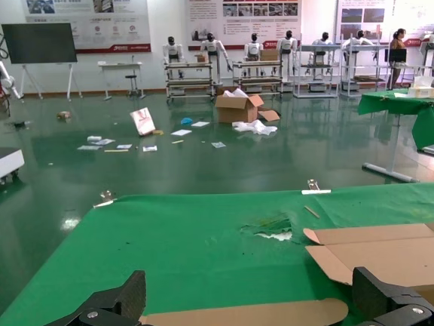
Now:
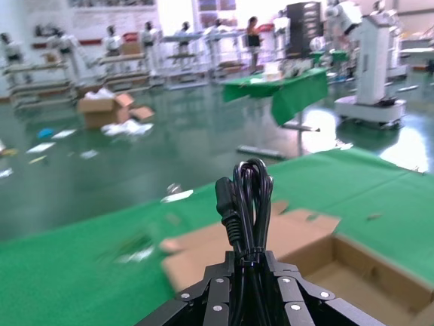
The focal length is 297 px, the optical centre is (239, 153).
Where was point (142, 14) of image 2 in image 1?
[284, 24]
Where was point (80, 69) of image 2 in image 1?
[222, 70]
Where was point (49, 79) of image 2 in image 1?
[196, 76]
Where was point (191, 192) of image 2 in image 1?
[329, 191]
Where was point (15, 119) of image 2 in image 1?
[166, 106]
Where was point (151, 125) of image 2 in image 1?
[275, 128]
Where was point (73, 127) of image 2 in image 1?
[207, 120]
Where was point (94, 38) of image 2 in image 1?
[238, 44]
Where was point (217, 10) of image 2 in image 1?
[361, 21]
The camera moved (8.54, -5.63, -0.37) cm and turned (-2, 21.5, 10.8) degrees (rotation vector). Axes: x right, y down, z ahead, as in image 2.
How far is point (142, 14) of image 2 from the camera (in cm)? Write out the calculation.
Same point in image 1: (284, 24)
Lens distortion: small
Corrected for the turn = (284, 24) rotated by (2, -21.5, -10.8) degrees = (144, 12)
Parallax in x = 144 - 142 = 2 px, too small to triangulate
Estimated depth ≈ 722.4 cm
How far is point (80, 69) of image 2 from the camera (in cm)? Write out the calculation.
Same point in image 1: (222, 70)
Lens distortion: small
Corrected for the turn = (222, 70) rotated by (2, -21.5, -10.8) degrees = (82, 65)
Parallax in y = 65 - 69 = -4 px, too small to triangulate
Estimated depth ≈ 664.9 cm
